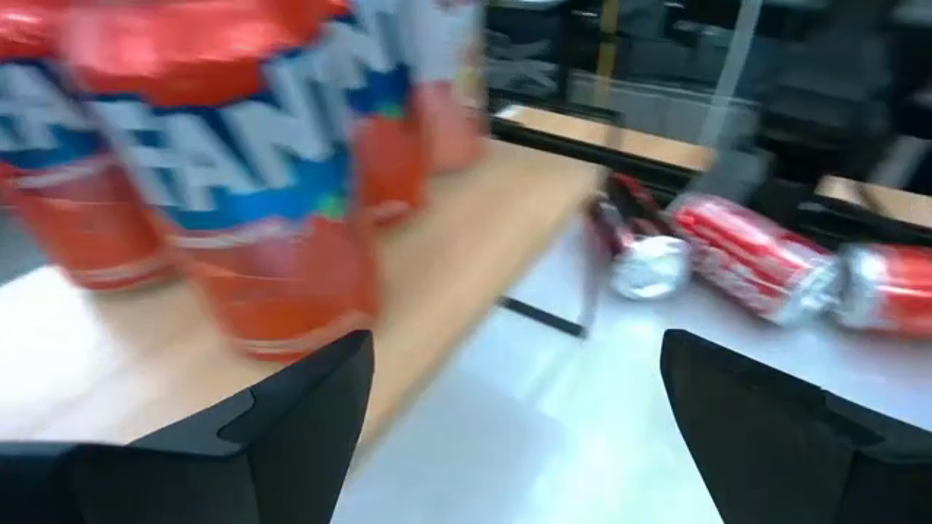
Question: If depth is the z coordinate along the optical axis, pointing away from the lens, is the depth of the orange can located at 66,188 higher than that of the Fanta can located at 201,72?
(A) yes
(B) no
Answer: A

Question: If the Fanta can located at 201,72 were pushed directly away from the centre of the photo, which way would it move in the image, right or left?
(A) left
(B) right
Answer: A

